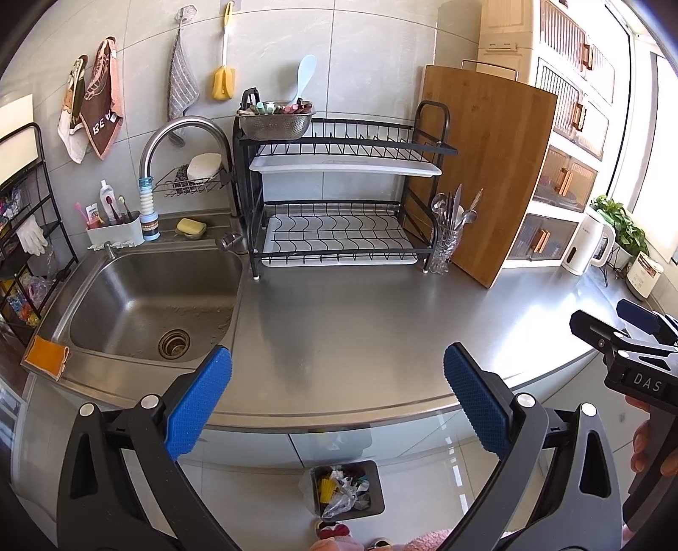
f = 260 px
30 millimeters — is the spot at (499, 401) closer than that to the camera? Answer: nope
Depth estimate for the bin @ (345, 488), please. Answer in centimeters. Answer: approx. 58.9 centimeters
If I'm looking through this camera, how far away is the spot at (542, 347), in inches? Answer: approx. 17.4 inches
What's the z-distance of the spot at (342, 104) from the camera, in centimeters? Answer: approx. 55.6 centimeters
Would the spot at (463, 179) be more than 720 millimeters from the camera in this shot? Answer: nope
